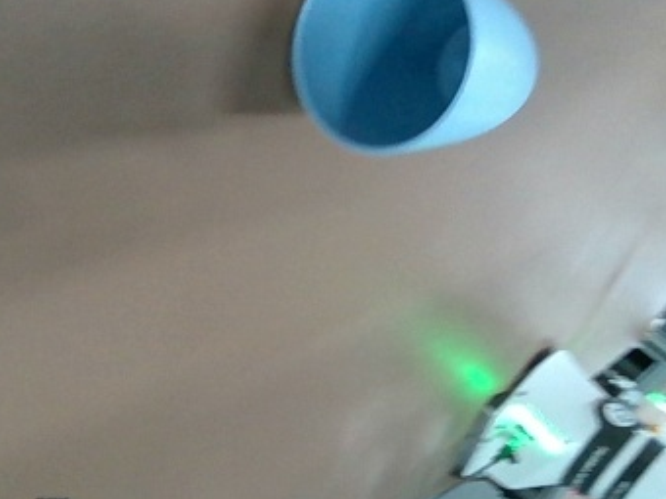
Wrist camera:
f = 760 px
Prompt: camera to the spot at pixel (x=91, y=468) distance pls
Reply in plain English.
Response: Roughly 38.2cm from the viewpoint.

Prompt: What's the z-distance of the spot at pixel (x=181, y=206) from the camera? Reply in plain English.
Response: Around 31.8cm.

Prompt: How far from the spot at pixel (x=257, y=288) is the spot at pixel (x=330, y=298)? Reply in plain English.
Response: Estimated: 7.4cm.

Prompt: Work out whether the spot at pixel (x=408, y=319) or the spot at pixel (x=292, y=73) is the more distant one. Reply in plain English.
Response: The spot at pixel (x=408, y=319) sits farther back.

Prompt: Is it more than 33cm from the camera to the spot at pixel (x=330, y=298)?
Response: Yes.

Prompt: Compute the depth of the spot at pixel (x=257, y=288) in camera coordinates. Reply in plain English.
Response: Approximately 39.5cm.

Prompt: Could you work out the distance between the spot at pixel (x=292, y=73) and the spot at pixel (x=408, y=319)? Reply in plain English.
Response: ~29.7cm

